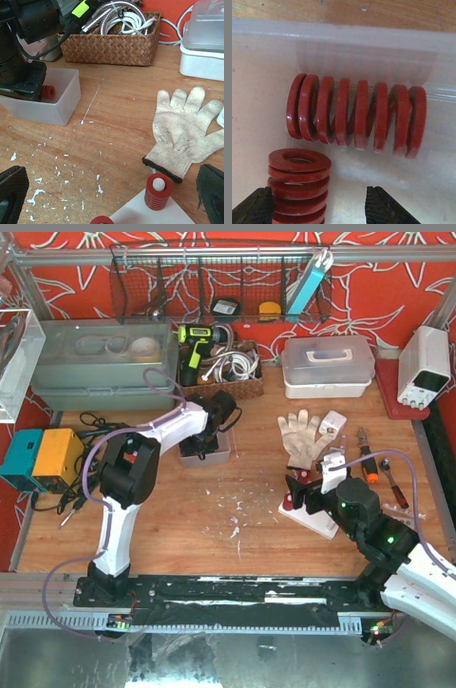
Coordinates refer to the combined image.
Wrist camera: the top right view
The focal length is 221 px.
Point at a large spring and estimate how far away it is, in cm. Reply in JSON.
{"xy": [357, 117], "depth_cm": 8.1}
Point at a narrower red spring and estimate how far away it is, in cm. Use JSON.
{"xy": [298, 197], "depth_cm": 9.2}
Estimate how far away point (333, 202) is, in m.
0.12
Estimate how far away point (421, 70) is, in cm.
10.1
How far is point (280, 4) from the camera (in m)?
0.12
